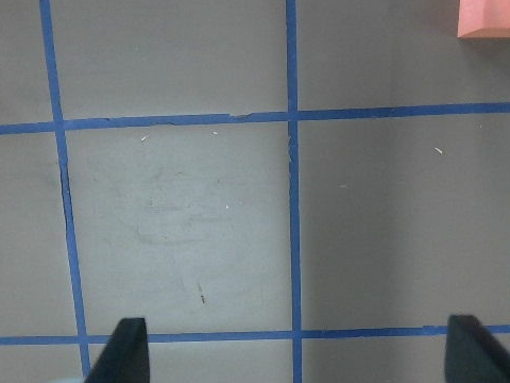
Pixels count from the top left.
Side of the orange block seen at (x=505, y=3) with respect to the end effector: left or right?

Easy: right.

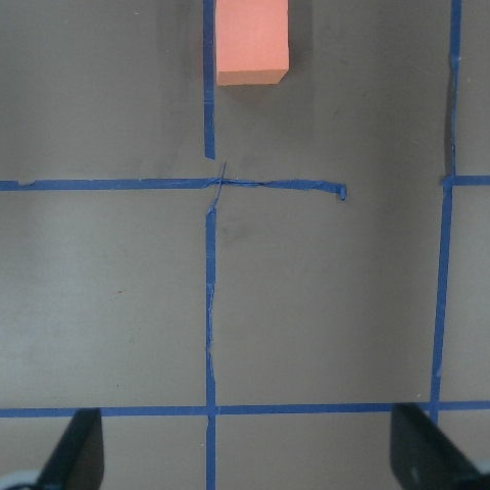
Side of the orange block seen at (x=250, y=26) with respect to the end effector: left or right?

Easy: right.

